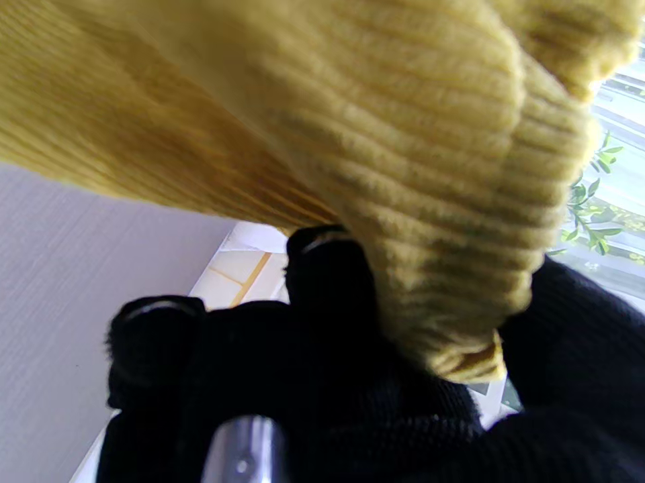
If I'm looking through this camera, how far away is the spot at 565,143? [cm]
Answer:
Approximately 6.8 cm.
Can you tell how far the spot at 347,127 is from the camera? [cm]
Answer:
It's 6.2 cm away.
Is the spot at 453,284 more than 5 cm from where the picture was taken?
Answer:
yep
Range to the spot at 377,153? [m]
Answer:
The camera is 0.063 m from the spot at 377,153.
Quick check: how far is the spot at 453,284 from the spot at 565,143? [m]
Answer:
Around 0.033 m, point to point.
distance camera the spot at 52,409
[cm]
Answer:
Roughly 37.1 cm.
